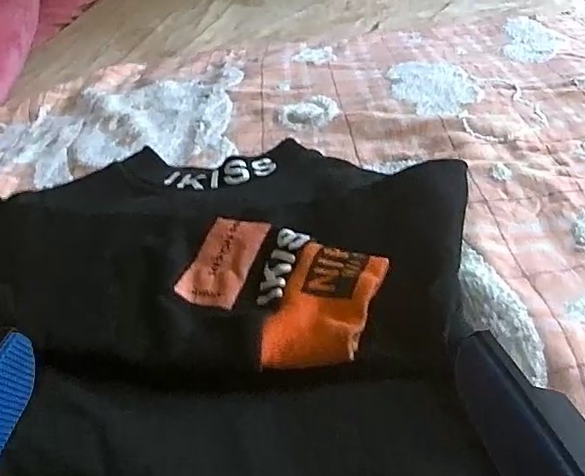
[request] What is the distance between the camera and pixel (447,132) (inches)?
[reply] Somewhere near 16.8 in.
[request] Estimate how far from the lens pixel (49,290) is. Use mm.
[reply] Roughly 317 mm.
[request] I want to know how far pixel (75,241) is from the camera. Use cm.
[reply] Depth: 35.8 cm.
